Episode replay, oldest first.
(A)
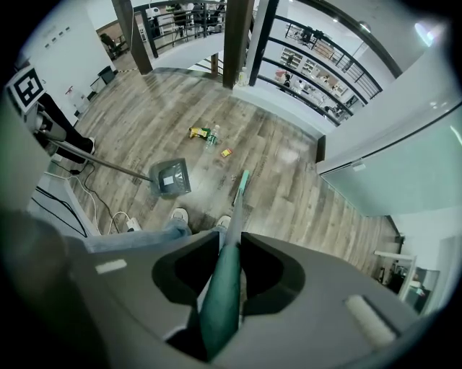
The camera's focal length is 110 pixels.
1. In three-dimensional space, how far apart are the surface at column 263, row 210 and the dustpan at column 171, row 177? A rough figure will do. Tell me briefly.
69 centimetres or so.
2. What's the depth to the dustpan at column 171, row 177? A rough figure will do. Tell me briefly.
Roughly 72 centimetres from the viewpoint.
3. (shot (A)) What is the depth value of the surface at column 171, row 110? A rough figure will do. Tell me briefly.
Around 84 centimetres.
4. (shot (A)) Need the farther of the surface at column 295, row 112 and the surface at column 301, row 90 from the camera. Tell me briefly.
The surface at column 301, row 90 lies farther out.
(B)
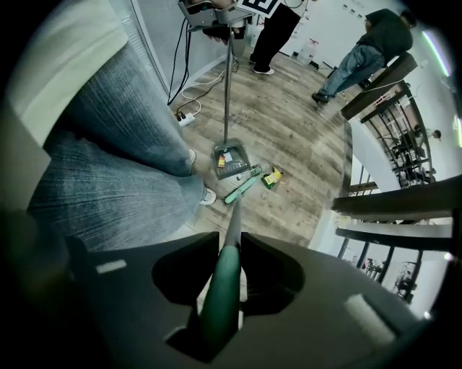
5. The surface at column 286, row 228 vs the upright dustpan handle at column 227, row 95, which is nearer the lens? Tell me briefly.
The upright dustpan handle at column 227, row 95 is in front.
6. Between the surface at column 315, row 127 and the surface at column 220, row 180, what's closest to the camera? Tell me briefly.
Looks like the surface at column 220, row 180.
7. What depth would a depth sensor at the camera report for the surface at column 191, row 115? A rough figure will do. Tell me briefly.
The depth is 82 centimetres.
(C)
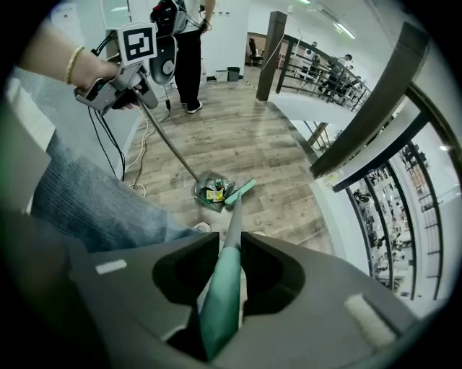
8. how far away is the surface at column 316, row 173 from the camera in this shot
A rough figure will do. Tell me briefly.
The camera is 84 centimetres from the surface at column 316, row 173.
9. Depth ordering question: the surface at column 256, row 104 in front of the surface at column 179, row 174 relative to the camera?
No
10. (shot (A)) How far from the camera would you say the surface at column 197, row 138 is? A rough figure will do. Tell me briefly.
It's about 80 centimetres away.
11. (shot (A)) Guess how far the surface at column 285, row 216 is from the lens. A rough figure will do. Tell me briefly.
Approximately 73 centimetres.
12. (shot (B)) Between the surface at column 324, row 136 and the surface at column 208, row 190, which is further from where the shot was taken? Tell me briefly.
That's the surface at column 324, row 136.
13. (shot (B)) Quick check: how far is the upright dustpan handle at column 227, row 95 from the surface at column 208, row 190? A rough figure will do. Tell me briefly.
Straight line: 58 centimetres.
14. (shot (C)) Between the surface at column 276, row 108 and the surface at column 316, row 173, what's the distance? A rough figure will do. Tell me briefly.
About 117 centimetres apart.
